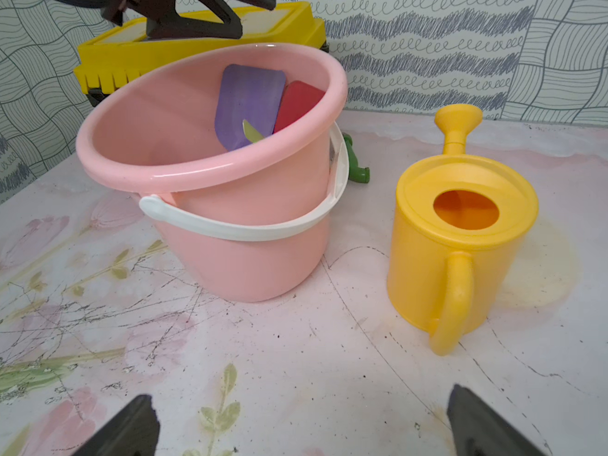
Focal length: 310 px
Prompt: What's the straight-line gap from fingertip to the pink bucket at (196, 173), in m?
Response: 0.134 m

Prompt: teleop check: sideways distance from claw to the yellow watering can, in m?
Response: 0.103 m to the right

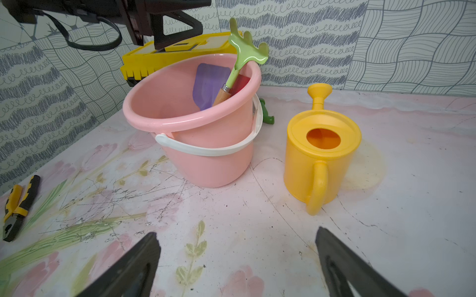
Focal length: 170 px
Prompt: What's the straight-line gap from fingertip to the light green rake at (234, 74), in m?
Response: 0.252 m

